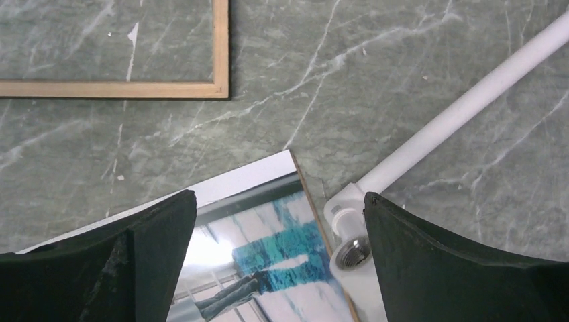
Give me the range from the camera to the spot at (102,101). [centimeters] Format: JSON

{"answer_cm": 32.7}

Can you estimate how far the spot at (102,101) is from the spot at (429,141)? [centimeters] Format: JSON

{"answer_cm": 36.8}

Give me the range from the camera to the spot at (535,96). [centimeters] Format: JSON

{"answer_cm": 34.0}

